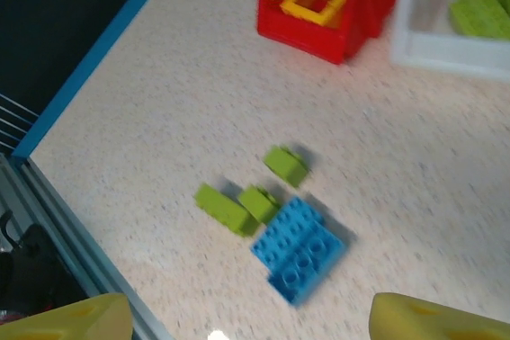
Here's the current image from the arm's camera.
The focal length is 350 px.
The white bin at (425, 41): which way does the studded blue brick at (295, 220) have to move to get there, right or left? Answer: Right
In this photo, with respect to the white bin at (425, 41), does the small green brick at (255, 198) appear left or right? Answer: Left
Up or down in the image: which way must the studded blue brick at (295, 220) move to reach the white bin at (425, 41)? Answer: Up
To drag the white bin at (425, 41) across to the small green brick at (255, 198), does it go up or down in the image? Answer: Down
